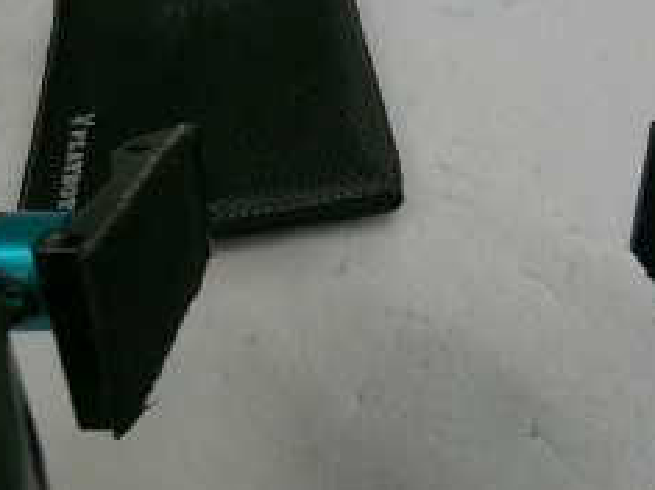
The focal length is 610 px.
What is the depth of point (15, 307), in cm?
7.5
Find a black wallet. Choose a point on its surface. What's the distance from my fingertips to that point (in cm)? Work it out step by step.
Where the fingertips would meet: pixel (420, 229), depth ~ 11.2 cm
Black wallet: pixel (210, 40), depth ~ 18.0 cm
Ahead = object depth - fingertip depth = 18.0 - 11.2 = 6.8 cm
Right of the fingertips ~ -5.7 cm
Down from the fingertips ~ -5.2 cm
Total distance = sqrt(ahead**2 + right**2 + down**2) = sqrt(6.8**2 + (-5.7)**2 + (-5.2)**2) = 10.3 cm
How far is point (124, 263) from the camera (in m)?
0.08
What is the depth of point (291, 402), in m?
0.13
